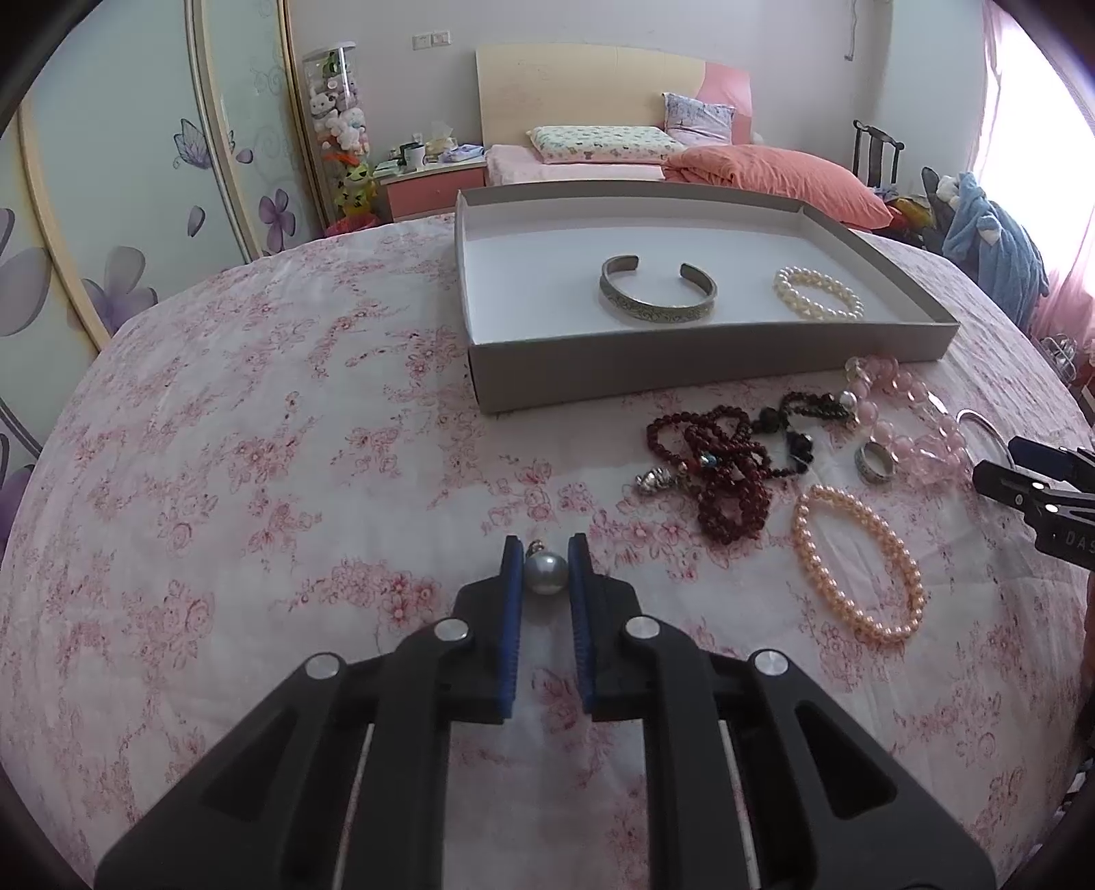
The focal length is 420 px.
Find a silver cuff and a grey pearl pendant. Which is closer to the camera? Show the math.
Silver cuff: pixel (617, 263), depth ~ 23.0 cm
Grey pearl pendant: pixel (545, 569), depth ~ 11.8 cm
Depths: 11.8 < 23.0
Closer: grey pearl pendant
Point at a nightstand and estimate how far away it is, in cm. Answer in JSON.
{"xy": [423, 193], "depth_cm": 153.3}
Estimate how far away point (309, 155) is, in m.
1.425
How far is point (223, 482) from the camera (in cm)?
14.5
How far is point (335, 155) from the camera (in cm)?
139.6
